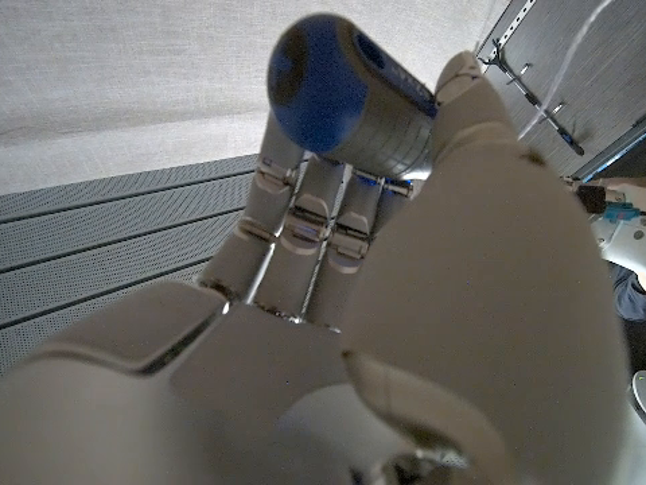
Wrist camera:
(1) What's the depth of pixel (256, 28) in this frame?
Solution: 0.58 m
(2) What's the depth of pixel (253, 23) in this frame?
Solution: 0.57 m
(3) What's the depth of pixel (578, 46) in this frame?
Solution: 1.43 m
